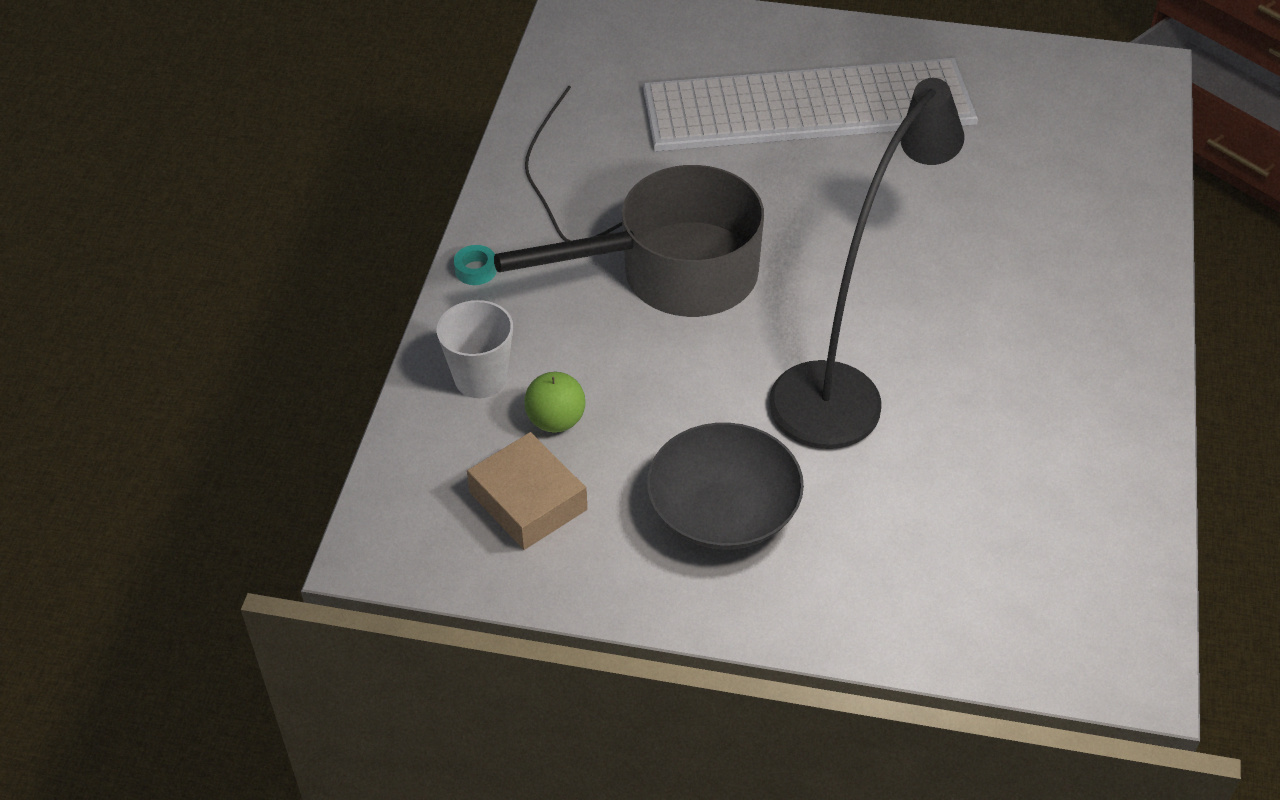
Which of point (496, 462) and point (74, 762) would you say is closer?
point (496, 462)

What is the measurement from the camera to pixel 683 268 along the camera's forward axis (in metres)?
2.012

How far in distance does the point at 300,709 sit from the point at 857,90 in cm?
111.6

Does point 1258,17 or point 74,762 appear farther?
point 1258,17

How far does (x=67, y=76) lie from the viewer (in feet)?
12.635

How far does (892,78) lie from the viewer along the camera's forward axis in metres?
2.342

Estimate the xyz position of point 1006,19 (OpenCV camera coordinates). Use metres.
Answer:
(0.842, -0.874, 3.957)

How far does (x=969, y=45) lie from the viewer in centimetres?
241.6

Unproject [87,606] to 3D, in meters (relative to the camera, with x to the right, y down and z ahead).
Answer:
(-0.935, 0.349, 2.914)

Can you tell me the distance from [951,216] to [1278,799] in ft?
3.732

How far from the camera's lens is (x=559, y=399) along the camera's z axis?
6.276 ft

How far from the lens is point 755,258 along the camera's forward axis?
2.063 m

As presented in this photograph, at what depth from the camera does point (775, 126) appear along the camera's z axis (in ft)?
7.477

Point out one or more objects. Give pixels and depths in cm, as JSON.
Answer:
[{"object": "cup", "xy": [473, 338], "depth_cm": 200.6}]

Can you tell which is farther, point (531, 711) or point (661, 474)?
point (661, 474)

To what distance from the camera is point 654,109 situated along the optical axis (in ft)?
7.574

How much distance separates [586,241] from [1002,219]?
1.807 ft

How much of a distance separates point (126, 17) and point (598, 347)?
240.4cm
